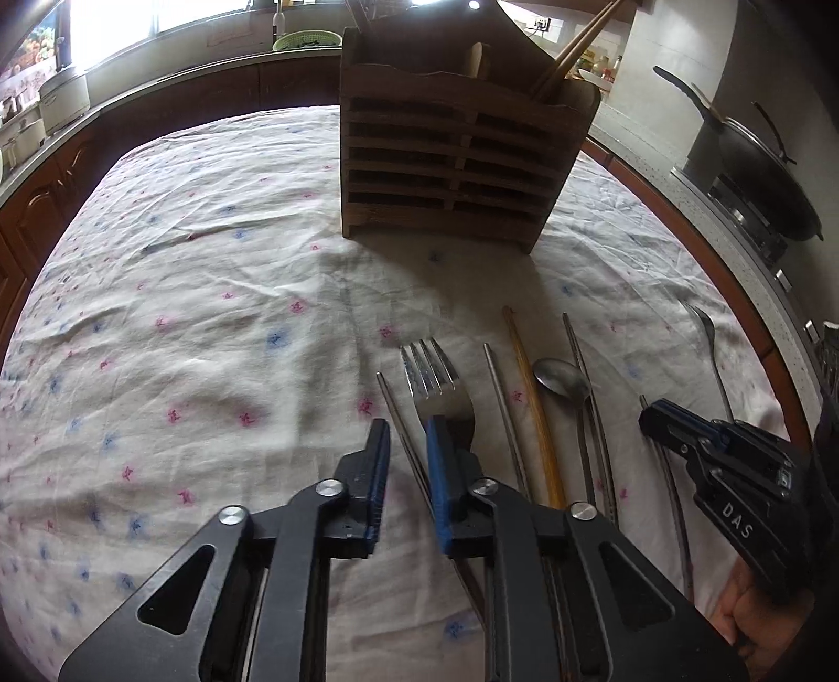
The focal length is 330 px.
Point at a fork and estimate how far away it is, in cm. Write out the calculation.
Location: (438, 392)
Edge pixels: (414, 404), (464, 386)
Span in the image = sqrt((464 - 414)**2 + (404 - 386)**2) = 53 px
Physical span ~ 2.4 cm
Distance = focal length * physical span / span in the image = 330 * 2.4 / 53 = 14.9 cm
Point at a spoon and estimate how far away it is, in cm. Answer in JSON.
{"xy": [560, 377], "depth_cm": 16.0}
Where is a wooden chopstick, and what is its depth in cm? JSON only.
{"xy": [557, 498], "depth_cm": 12.5}
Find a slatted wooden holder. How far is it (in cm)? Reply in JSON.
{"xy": [441, 150], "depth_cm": 16.1}
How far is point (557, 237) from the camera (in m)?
0.25
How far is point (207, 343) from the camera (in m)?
0.15
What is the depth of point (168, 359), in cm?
14.0
